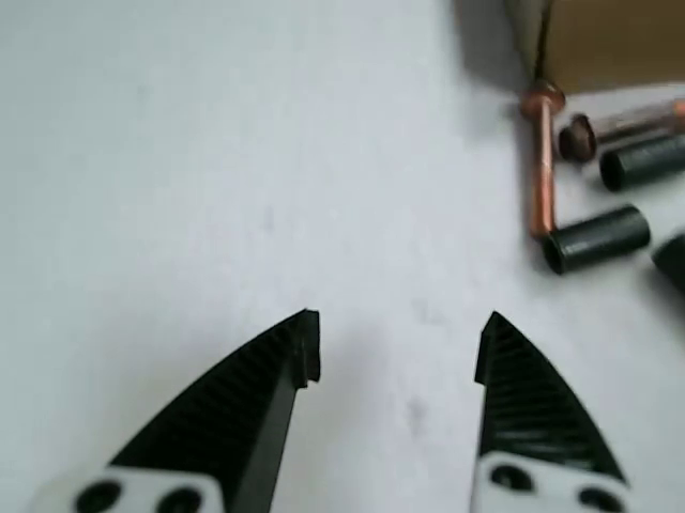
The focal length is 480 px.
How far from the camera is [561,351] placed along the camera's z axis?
175 mm

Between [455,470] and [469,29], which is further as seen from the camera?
[469,29]

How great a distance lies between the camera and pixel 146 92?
0.306m

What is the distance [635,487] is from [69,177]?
302 mm

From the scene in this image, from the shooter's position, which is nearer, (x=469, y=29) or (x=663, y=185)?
(x=663, y=185)

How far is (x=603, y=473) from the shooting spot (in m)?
0.077

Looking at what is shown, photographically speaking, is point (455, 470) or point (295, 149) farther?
point (295, 149)

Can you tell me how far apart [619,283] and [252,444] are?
0.514 ft

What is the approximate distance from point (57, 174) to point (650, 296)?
30.4 cm

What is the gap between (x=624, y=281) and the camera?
0.603 feet

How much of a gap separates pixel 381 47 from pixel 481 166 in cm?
11.0

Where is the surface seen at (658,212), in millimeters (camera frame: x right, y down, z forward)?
(128, -17, 196)

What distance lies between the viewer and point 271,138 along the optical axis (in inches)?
10.30

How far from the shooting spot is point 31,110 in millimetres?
321

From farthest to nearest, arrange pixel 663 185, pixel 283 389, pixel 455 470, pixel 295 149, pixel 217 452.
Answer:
pixel 295 149 → pixel 663 185 → pixel 455 470 → pixel 283 389 → pixel 217 452

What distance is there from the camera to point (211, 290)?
21.8 centimetres

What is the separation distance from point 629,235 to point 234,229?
6.59 inches

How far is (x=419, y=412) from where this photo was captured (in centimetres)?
17.4

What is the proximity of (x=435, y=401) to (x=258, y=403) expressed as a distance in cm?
9.4

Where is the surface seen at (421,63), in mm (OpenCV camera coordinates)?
(44, -107, 271)

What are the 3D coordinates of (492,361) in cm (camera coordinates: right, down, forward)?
(3.3, 2.4, 10.8)

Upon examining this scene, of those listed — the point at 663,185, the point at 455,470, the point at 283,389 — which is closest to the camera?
the point at 283,389

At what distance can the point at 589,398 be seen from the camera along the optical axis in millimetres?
165
